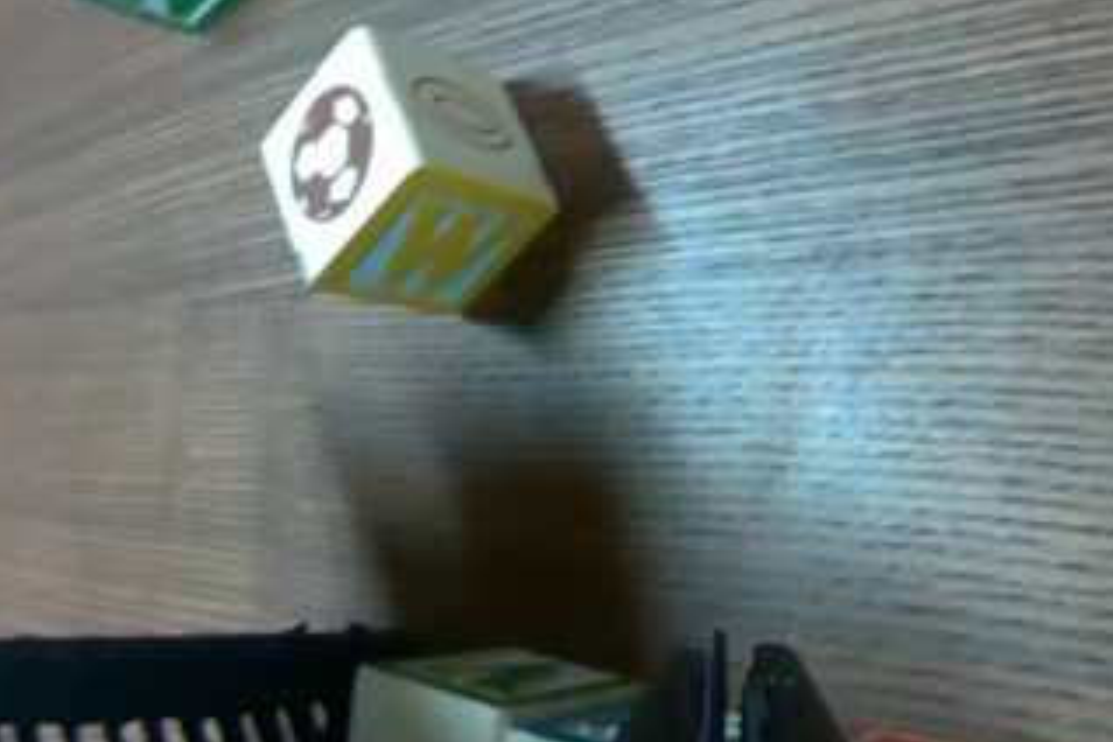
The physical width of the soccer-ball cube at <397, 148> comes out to 41 millimeters.
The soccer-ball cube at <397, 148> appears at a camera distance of 162 millimeters.
